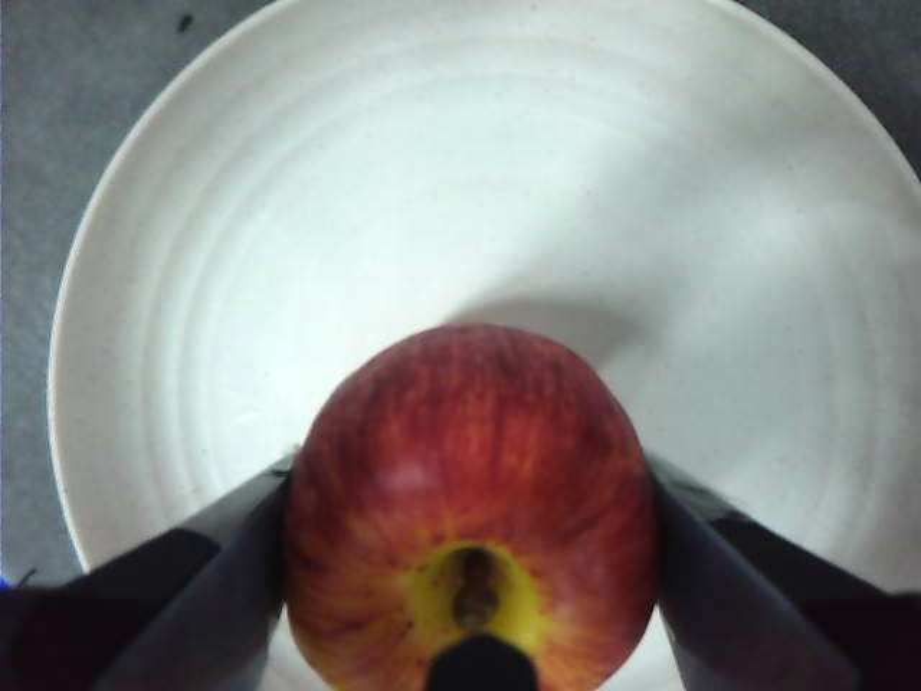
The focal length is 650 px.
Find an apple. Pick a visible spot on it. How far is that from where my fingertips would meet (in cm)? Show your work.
Where the fingertips would meet: at (471, 468), depth ≈ 13.4 cm
Apple: at (471, 497), depth ≈ 9.3 cm
Ahead = object depth - fingertip depth = 9.3 - 13.4 = -4.1 cm
Right of the fingertips ≈ 0.0 cm
Down from the fingertips ≈ -0.4 cm
Straight-line distance = sqrt(ahead^2 + right^2 + down^2) = sqrt((-4.1)^2 + 0.0^2 + (-0.4)^2) = 4.1 cm
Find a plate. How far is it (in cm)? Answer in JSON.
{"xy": [635, 180], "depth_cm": 14.7}
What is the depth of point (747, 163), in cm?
13.9
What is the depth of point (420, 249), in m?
0.156
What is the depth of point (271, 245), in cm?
15.5
